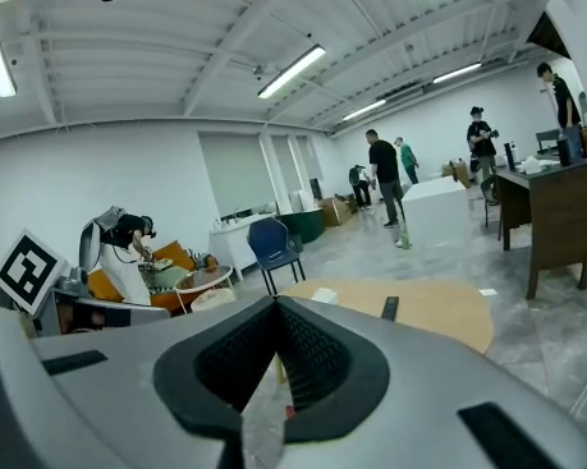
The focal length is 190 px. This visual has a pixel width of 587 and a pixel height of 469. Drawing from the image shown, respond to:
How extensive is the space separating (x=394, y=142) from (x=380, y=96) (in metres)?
1.305

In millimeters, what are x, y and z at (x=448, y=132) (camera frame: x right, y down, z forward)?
(3959, -2363, 3684)

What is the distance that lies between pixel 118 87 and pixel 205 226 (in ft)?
7.619

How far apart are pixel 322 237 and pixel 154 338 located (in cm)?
397.2

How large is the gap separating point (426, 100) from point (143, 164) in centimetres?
633.3

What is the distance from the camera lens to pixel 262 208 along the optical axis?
385.0cm

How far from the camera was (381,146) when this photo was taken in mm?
2824

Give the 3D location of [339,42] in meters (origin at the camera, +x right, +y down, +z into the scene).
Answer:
(0.744, -2.706, 1.910)

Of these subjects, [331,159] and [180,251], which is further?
[331,159]

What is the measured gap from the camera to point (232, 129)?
323.8 centimetres

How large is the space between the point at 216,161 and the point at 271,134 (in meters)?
1.720

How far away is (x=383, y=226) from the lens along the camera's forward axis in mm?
3367

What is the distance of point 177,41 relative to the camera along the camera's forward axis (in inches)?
45.27

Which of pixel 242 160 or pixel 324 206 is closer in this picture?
pixel 242 160

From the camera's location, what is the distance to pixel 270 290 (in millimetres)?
2060

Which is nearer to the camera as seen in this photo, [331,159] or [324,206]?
[324,206]

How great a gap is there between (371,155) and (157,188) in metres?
3.384

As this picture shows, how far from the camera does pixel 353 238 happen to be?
330.5cm

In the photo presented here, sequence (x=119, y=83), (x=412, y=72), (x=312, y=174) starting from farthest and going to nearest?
(x=312, y=174)
(x=412, y=72)
(x=119, y=83)

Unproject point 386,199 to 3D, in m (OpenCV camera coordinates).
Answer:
(1.622, -0.556, 3.132)

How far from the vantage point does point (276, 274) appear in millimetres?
2693

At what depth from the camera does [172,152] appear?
2404 mm

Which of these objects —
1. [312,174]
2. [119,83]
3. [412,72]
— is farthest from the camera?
[312,174]
